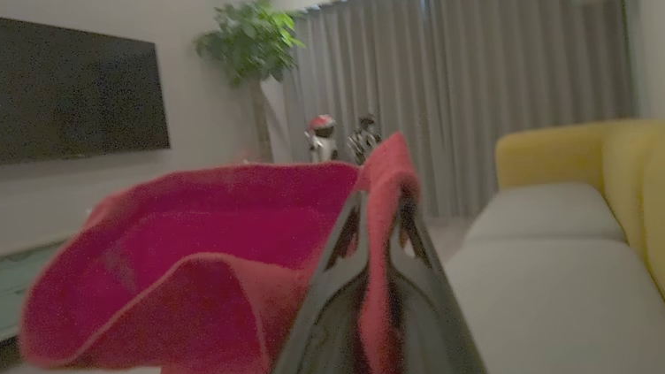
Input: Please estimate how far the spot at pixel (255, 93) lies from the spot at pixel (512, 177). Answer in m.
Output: 2.14
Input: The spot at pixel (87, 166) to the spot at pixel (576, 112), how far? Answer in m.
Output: 3.29
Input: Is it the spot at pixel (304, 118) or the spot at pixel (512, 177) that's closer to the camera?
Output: spot at pixel (512, 177)
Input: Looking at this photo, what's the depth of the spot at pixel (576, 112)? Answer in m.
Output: 3.10
